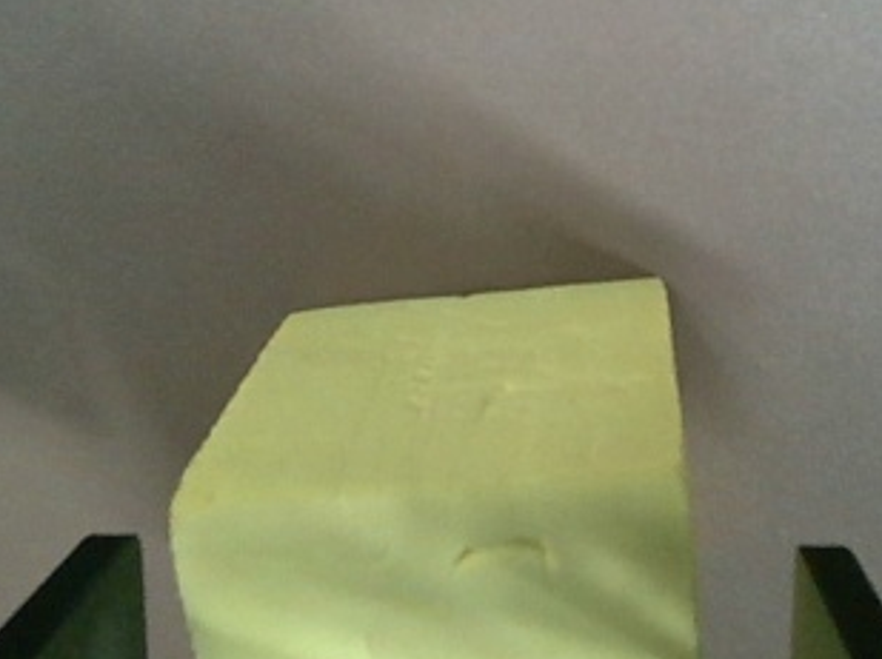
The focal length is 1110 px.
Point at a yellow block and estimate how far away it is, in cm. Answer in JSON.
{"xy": [432, 514], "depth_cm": 12.5}
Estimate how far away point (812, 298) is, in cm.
18.0
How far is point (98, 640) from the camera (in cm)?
13.6
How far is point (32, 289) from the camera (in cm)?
18.7
